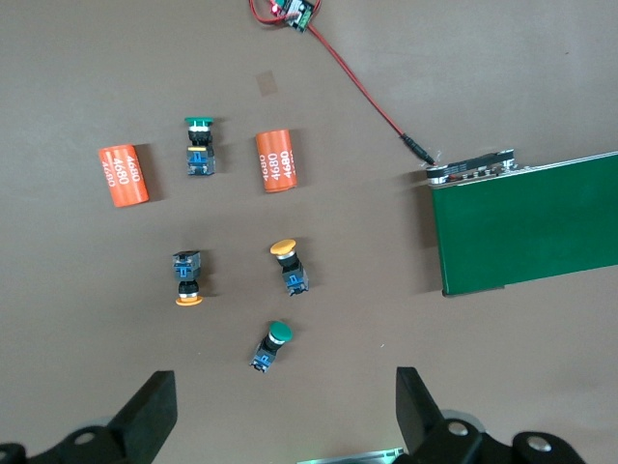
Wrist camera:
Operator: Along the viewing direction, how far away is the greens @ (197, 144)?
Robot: 19.9 in
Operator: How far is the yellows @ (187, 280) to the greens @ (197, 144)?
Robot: 7.8 in
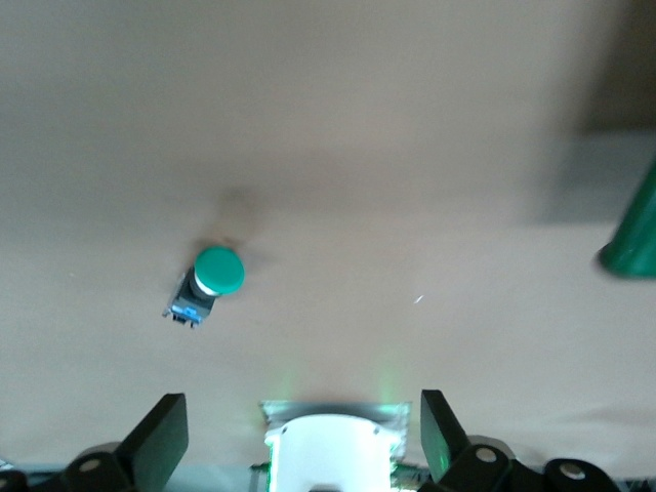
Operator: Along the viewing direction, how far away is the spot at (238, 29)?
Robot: 7.8 in
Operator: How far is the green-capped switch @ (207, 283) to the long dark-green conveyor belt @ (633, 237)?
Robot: 10.1 in
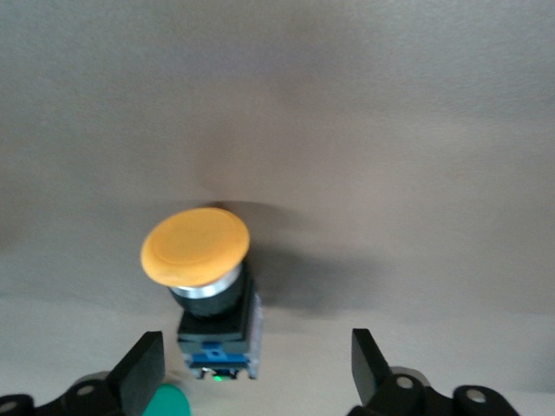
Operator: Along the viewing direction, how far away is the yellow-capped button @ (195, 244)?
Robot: 4.7 in
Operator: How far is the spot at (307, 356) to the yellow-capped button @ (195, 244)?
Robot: 4.5 in
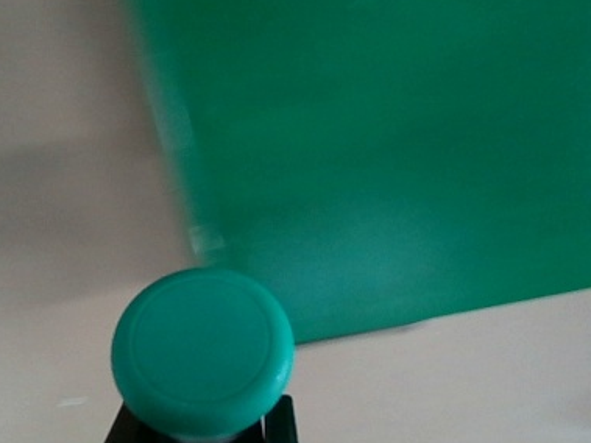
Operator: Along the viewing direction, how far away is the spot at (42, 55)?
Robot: 8.4 in
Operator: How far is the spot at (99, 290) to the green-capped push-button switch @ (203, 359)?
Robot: 7.4 in
